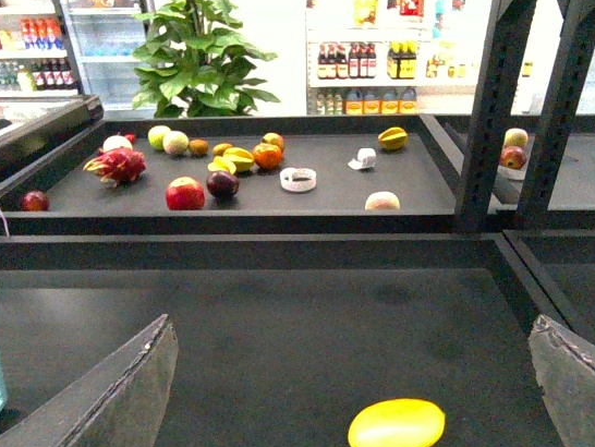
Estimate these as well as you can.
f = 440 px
Query: distance camera the surface at [324, 324]
Answer in a sentence.
Result: From where the picture was taken, the surface at [324, 324] is about 73.3 cm away.
Query: What is the distance between the camera and the surface at [123, 412]? Answer in a sentence.
Result: Looking through the camera, the surface at [123, 412] is about 7.6 cm away.
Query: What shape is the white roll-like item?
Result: It is a round ring.
Query: From the camera, how far is the upright post at [499, 93]? Answer in a sentence.
Result: The estimated depth of the upright post at [499, 93] from the camera is 72.0 cm.
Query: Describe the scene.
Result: Dark shelves or bins hold scattered fruit and a few white items, with a yellow fruit close to the camera. Behind them are a leafy green plant and lit shelves of bottles. Two grey textured gripper fingers show at the lower left and right edges.
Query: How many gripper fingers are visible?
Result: Two gripper fingers are visible.
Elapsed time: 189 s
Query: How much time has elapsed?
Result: 189 seconds
Query: How far do you reckon the upright post at [499, 93] is from the surface at [305, 431]? Answer in a sentence.
Result: The upright post at [499, 93] and the surface at [305, 431] sit about 61.3 cm from each other.
